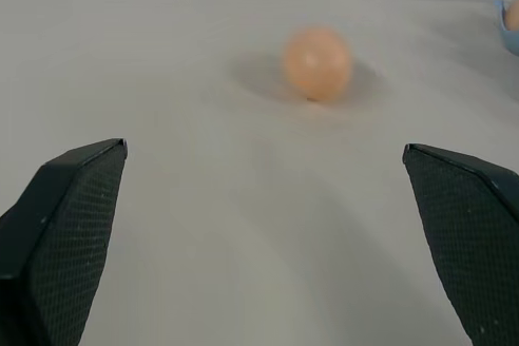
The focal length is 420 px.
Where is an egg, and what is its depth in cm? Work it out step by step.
Location: (318, 63)
Edge pixels: (316, 27), (316, 100)
Span in pixels = 100 - 27 = 73 px
Physical span ~ 3.9 cm
Distance = focal length * physical span / span in pixels = 420 * 3.9 / 73 = 22.4 cm
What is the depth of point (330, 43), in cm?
21.9
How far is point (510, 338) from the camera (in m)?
0.065
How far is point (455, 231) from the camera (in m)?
0.080
